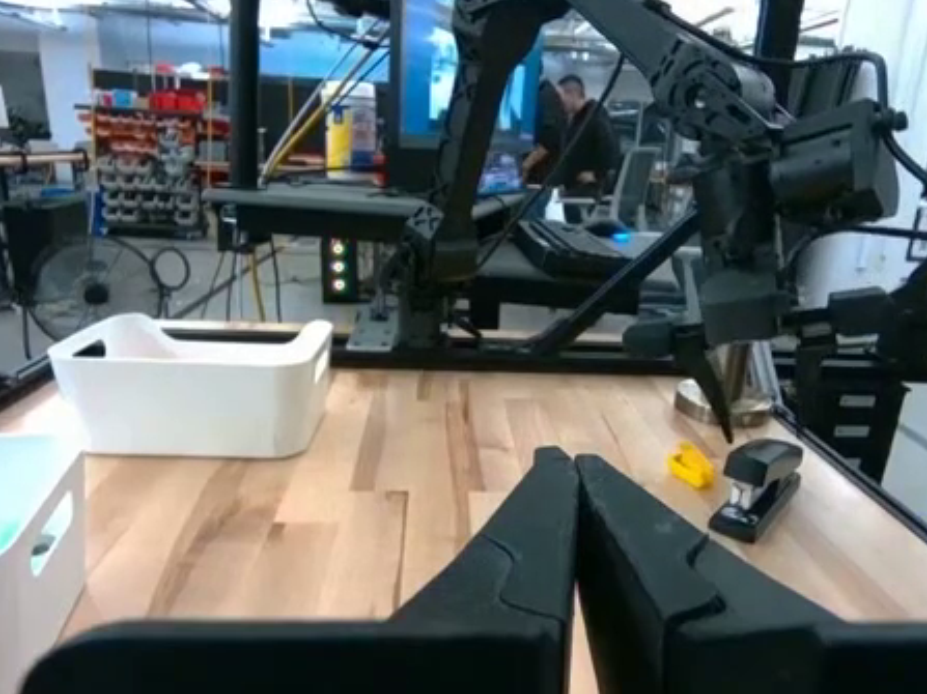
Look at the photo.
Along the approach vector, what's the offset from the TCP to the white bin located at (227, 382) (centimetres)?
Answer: Around 26.9 cm
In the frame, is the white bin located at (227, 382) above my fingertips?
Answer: Yes
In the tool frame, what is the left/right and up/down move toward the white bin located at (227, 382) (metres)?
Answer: Left: 0.178 m / down: 0.088 m
